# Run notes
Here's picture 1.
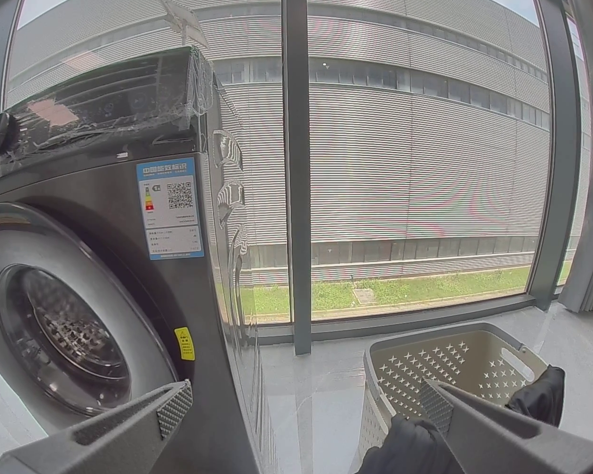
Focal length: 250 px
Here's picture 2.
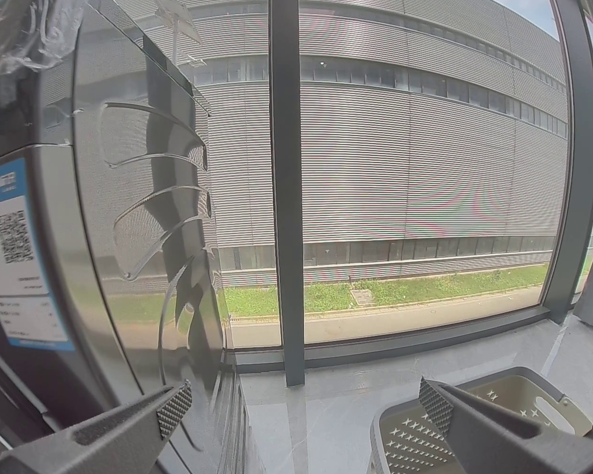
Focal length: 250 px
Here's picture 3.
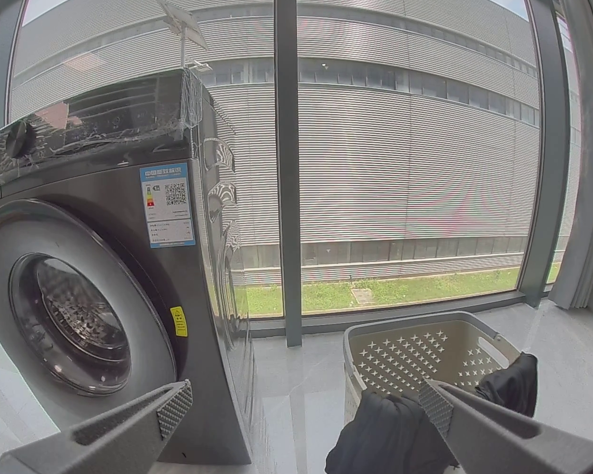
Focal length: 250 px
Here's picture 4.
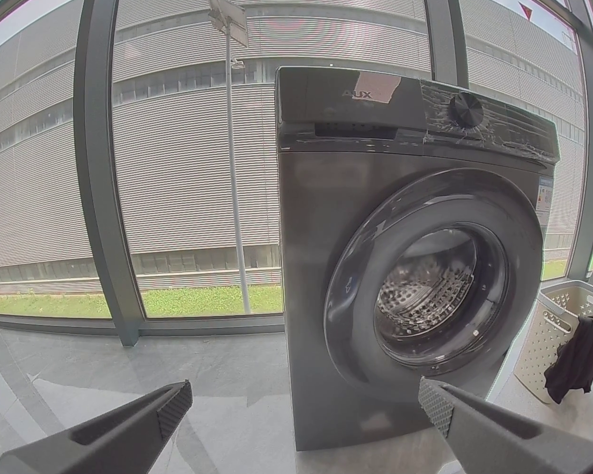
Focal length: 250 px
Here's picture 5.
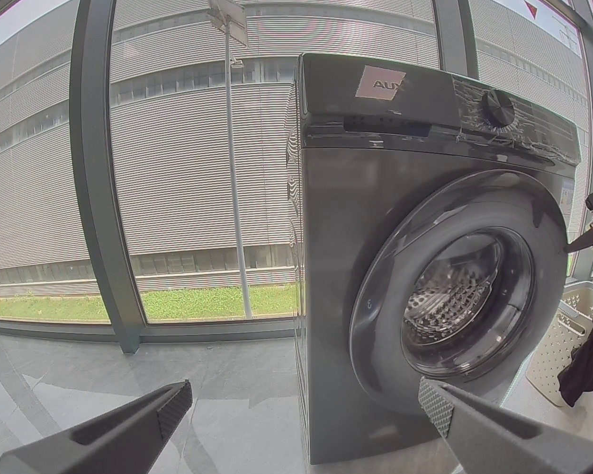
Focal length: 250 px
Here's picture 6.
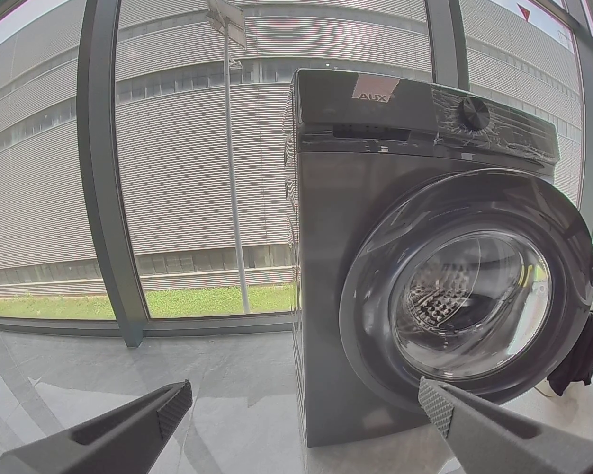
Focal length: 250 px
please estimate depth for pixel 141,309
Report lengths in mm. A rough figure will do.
Roughly 1036 millimeters.
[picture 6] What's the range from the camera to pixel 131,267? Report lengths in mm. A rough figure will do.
Estimated at 988 millimeters.
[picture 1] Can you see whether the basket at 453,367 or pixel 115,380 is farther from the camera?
I'd go with the basket at 453,367.
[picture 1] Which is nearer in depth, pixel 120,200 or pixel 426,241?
Pixel 120,200, by the look of it.
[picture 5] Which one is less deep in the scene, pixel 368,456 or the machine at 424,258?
The machine at 424,258 is nearer the lens.
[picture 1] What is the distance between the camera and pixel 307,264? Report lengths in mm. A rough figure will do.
Estimated at 825 millimeters.
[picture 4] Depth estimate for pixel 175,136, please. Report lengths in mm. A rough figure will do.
Roughly 915 millimeters.
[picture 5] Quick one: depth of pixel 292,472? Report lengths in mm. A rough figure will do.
449 millimeters from the camera.
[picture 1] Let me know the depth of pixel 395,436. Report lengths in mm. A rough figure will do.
263 millimeters, roughly.
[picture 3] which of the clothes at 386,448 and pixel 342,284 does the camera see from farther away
My answer is pixel 342,284.
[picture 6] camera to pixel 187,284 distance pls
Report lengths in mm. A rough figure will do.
About 1075 millimeters.
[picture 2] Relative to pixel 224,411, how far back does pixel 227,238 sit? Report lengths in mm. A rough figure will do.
Approximately 395 millimeters.
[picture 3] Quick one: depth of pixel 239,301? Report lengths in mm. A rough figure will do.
Depth: 599 millimeters.
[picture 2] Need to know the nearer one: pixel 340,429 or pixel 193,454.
Pixel 193,454 is the nearer one.
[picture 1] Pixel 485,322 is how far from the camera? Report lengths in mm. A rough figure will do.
Approximately 489 millimeters.
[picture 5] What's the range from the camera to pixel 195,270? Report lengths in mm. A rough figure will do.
Approximately 1017 millimeters.
